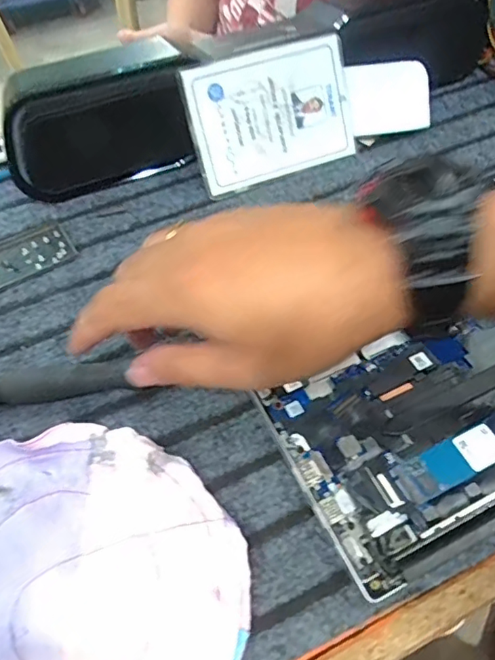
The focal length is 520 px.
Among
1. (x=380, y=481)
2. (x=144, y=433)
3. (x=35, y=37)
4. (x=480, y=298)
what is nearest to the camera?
(x=480, y=298)

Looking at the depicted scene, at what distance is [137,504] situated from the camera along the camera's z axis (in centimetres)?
27.4

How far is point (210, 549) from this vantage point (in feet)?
0.86

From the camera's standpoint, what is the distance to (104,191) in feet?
1.41

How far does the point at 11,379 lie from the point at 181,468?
0.384 ft

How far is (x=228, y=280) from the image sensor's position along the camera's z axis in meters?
0.20

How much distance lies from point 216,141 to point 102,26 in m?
2.25

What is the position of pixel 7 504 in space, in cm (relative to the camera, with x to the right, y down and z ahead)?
(-12.5, 9.1, 27.2)

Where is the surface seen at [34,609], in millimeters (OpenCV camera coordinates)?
(-100, 132, 246)

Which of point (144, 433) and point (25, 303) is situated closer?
point (144, 433)

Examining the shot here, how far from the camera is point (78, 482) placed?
0.928 ft

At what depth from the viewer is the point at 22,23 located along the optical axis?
2178 mm

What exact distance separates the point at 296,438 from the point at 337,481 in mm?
32

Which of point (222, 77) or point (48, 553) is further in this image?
point (222, 77)

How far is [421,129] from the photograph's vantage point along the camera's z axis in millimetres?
452

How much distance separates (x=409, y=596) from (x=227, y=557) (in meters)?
0.09

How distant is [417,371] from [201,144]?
241 mm

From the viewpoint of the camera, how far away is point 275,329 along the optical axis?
207 millimetres

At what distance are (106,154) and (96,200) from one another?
0.04 meters

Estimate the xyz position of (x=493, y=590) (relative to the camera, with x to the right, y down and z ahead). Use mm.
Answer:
(122, 130, 260)

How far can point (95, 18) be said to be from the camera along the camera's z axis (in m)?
2.22

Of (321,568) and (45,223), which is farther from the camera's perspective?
(45,223)

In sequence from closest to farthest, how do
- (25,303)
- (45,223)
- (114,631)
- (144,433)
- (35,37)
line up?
(114,631) < (144,433) < (25,303) < (45,223) < (35,37)
